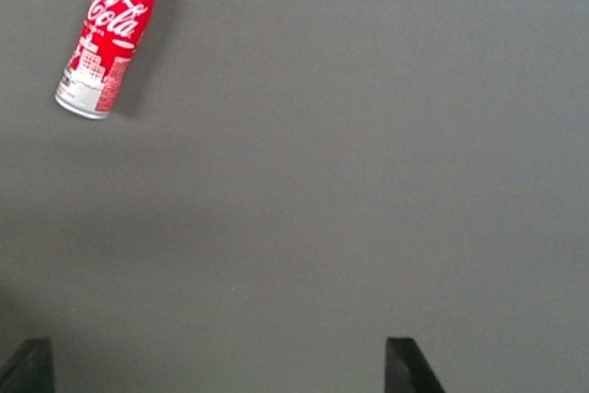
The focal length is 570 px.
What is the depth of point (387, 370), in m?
0.141
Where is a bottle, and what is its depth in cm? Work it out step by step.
Location: (122, 0)
Edges: (91, 4), (146, 25)
Size in pixels = √((146 - 91)² + (25 - 4)²) = 59 px
Actual size ≈ 4.9 cm
Distance from the camera = focal length · actual size / size in pixels = 570 · 4.9 / 59 = 47.3 cm
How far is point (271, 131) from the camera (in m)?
0.566
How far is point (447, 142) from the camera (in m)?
0.565
